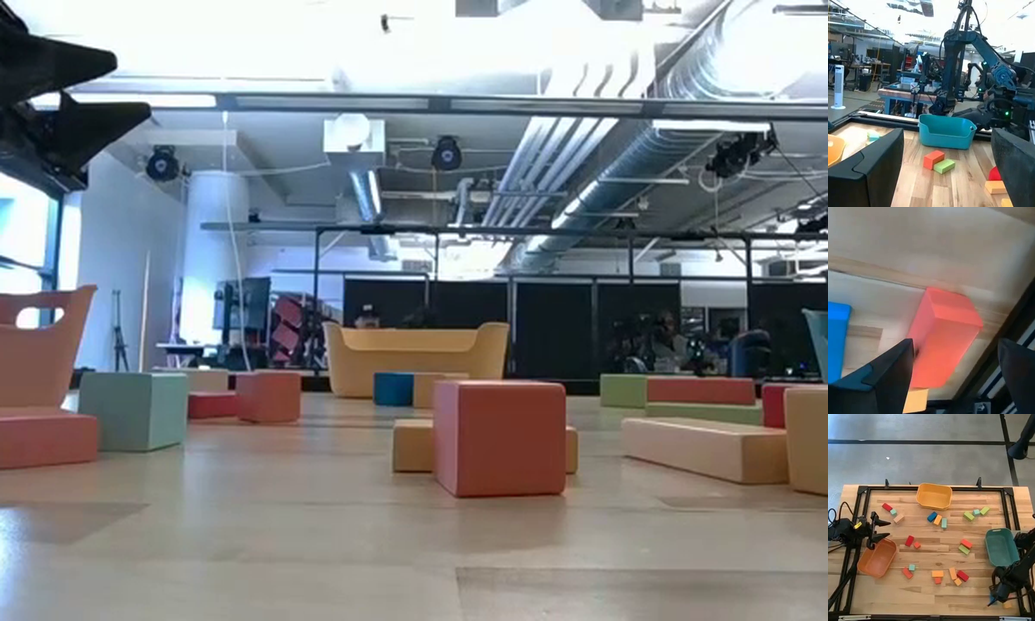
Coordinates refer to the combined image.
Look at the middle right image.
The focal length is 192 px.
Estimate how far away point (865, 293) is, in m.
0.104
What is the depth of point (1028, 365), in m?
0.075
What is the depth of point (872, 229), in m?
0.085
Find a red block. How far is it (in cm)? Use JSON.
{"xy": [942, 336], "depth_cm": 10.2}
